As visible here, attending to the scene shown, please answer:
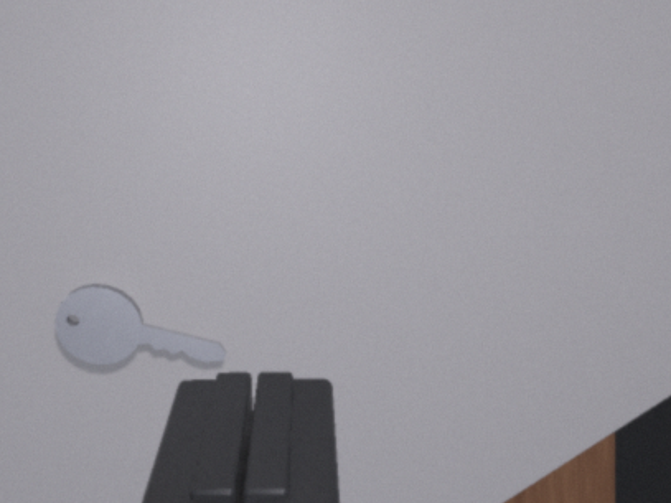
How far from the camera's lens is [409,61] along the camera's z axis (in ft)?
0.733

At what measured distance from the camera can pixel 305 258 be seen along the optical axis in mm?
242

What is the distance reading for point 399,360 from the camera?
0.842 ft

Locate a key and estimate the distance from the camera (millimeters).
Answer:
(119, 329), 243 millimeters

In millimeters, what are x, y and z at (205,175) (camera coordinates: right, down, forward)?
(-39, -23, 231)

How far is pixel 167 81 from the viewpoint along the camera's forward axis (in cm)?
22.1

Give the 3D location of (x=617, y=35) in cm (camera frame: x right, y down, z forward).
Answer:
(8.1, -6.2, 22.5)

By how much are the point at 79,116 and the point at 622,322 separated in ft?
0.606

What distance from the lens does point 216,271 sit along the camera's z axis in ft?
0.793

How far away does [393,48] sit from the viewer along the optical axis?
22.2cm

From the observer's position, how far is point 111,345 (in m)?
0.245

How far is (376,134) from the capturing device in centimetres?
23.0
